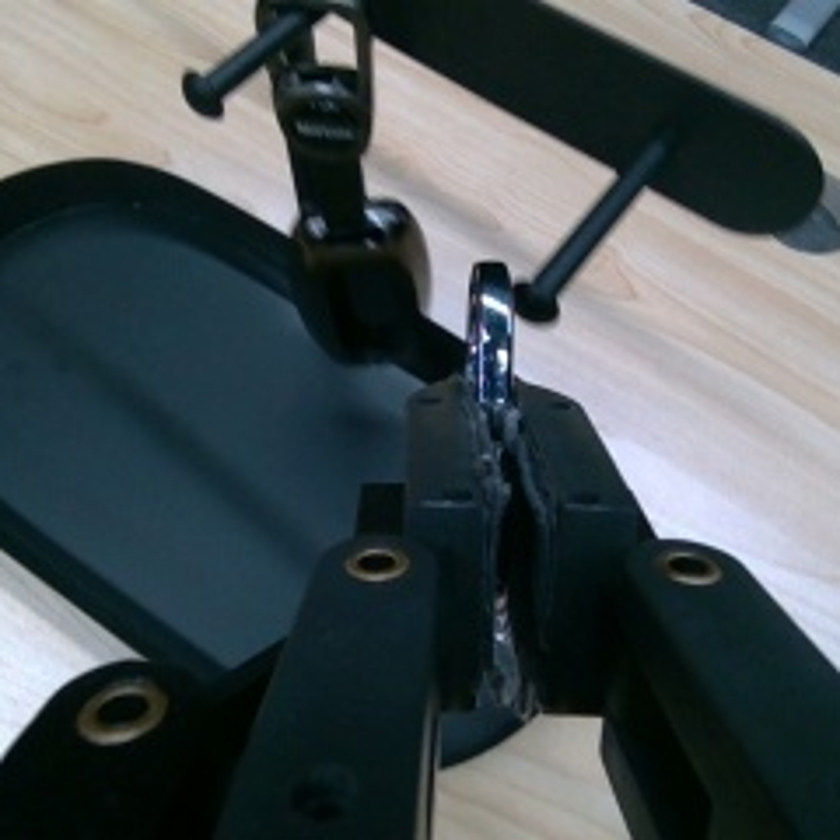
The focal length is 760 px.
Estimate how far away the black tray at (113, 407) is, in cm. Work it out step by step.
Physical size: about 16.2 cm
Edges: (11, 555), (261, 222)
Apparent size = sqrt((261 - 11)^2 + (555 - 222)^2) = 416 px
Distance = focal length * physical size / apparent size = 760 * 16.2 / 416 = 29.6 cm
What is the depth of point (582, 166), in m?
0.355
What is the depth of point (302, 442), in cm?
30.1
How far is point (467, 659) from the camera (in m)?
0.082
